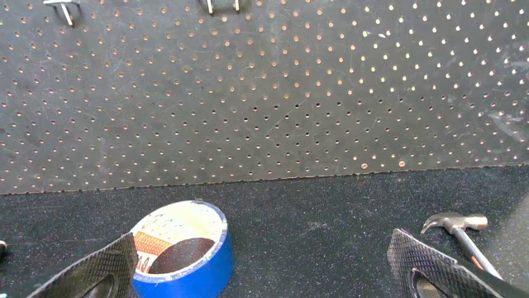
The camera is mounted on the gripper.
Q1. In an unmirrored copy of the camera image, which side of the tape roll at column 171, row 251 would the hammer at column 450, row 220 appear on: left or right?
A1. Right.

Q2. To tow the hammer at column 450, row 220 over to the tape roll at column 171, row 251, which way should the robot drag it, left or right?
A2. Left.

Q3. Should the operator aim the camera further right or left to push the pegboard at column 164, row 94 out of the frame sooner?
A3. Right.

